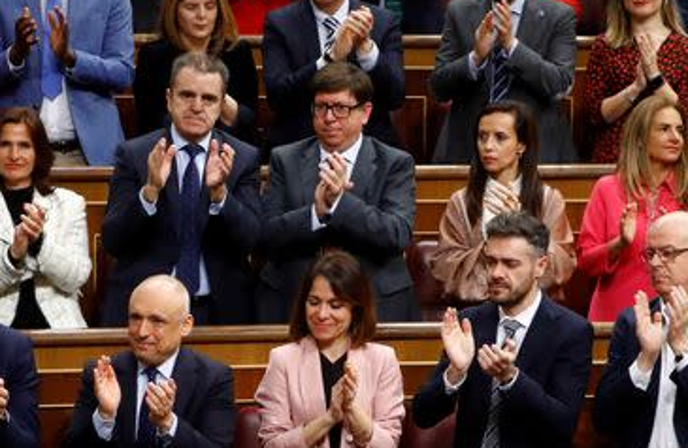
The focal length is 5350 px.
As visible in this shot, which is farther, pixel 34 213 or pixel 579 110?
pixel 579 110

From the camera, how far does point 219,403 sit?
11211 millimetres

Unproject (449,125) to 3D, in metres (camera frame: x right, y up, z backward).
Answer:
(0.28, 0.27, -14.47)

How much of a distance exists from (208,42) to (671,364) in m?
3.01

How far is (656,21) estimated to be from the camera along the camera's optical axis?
46.5 feet

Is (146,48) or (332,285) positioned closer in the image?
(332,285)

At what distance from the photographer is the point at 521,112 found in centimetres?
1273

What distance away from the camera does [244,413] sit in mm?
11719

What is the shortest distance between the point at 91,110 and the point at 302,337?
286 cm

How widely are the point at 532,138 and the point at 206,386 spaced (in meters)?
1.80

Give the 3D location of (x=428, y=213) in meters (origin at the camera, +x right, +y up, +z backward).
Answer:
(0.22, 0.03, -13.84)

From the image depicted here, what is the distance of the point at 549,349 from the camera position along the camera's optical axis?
11.3 m

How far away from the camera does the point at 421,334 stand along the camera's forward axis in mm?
12064

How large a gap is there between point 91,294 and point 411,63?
2163 mm

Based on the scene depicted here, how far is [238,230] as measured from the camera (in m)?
12.6

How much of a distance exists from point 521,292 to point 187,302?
702 mm

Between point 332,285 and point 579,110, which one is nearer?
point 332,285

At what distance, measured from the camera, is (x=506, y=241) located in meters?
11.2

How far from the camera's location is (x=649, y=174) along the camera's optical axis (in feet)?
42.0

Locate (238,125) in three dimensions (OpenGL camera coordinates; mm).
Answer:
(-275, 257, -13926)

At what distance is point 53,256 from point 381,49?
6.60 ft
